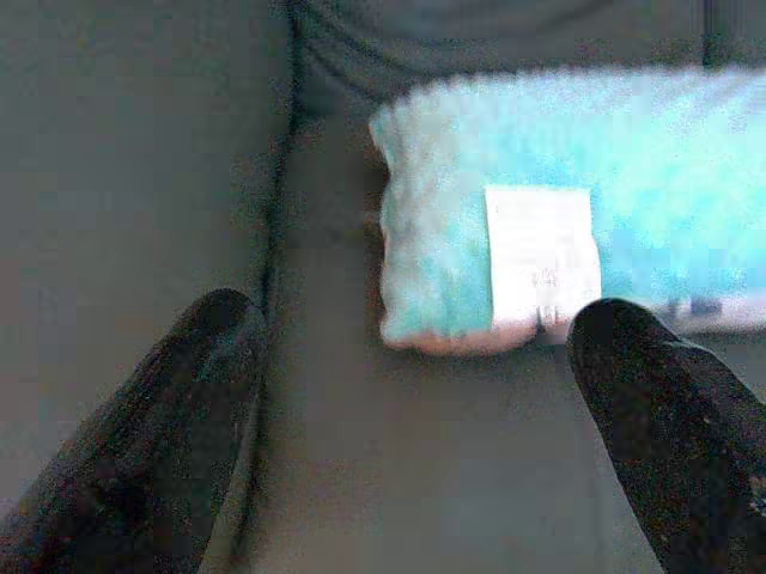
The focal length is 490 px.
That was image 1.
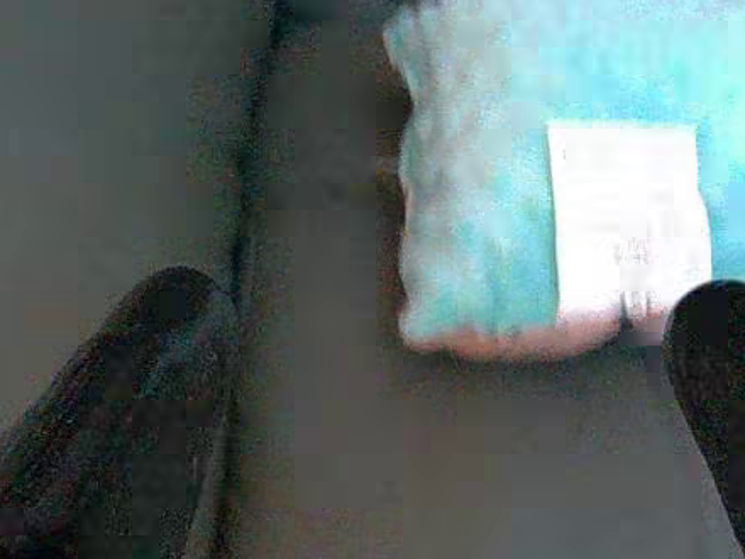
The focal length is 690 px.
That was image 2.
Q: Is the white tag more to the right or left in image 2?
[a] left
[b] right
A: [b]
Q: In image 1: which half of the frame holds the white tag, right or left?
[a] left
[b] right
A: [b]
